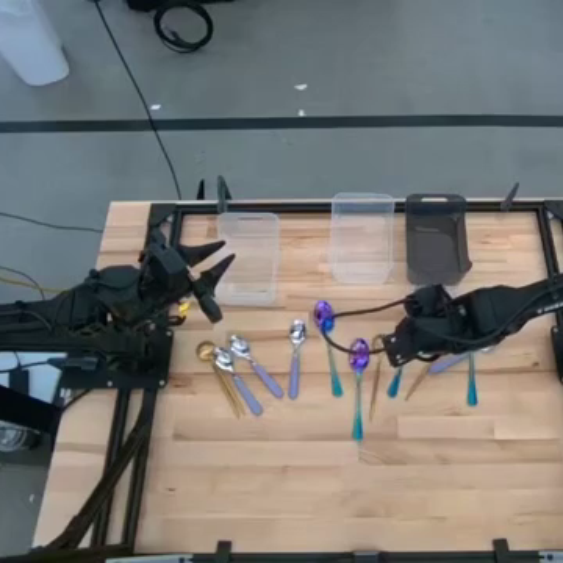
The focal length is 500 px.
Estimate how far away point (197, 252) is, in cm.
83.9
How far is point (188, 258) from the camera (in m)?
0.840
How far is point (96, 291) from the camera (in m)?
0.699
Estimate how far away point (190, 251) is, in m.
0.827
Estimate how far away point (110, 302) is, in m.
0.704
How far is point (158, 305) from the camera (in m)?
0.792
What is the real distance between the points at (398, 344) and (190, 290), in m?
0.354
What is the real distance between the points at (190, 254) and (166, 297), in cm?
8.4
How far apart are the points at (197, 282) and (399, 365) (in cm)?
35.7
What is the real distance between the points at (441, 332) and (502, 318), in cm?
9.0
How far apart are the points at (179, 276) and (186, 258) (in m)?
0.085
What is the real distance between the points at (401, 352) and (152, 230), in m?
0.457
